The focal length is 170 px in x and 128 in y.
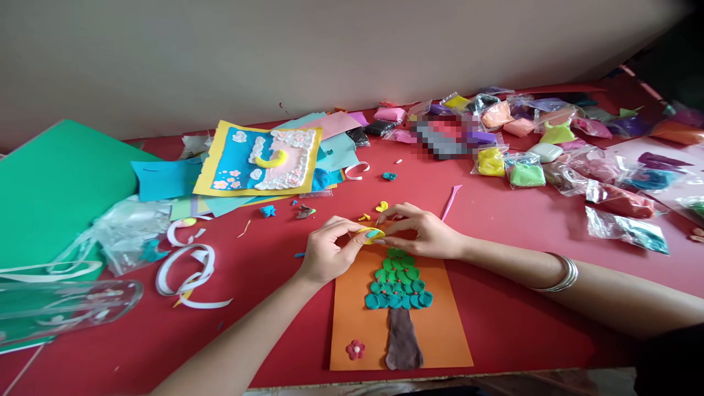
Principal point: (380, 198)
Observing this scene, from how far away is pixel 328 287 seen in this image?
0.768ft

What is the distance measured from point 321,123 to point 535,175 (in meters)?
0.46

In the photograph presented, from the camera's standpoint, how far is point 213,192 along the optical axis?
13.24 inches

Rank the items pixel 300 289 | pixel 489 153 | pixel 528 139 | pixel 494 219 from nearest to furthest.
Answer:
1. pixel 300 289
2. pixel 494 219
3. pixel 489 153
4. pixel 528 139

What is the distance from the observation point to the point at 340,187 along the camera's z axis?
1.081 feet

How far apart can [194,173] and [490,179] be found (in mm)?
603

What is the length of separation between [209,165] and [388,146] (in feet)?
1.15

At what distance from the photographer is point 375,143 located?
388 millimetres

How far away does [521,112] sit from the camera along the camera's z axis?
1.261 feet

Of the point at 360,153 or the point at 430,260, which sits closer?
the point at 430,260

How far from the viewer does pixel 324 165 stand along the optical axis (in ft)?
1.18

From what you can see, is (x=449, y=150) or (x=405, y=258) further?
(x=449, y=150)

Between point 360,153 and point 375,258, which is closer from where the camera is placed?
point 375,258

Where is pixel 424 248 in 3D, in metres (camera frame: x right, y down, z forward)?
(0.050, 0.076, 0.199)

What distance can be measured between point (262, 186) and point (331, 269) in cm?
26.1

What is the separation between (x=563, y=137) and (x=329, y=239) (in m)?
0.44

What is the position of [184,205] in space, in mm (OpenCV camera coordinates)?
(-379, 19, 338)

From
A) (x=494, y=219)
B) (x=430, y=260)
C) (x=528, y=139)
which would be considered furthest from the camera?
(x=528, y=139)

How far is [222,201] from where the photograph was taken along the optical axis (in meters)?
0.34

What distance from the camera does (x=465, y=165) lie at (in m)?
0.33

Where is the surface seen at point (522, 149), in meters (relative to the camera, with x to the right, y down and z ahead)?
(0.274, -0.124, 0.339)

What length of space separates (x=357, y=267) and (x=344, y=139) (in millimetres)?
334

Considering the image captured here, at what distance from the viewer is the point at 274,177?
1.130 ft
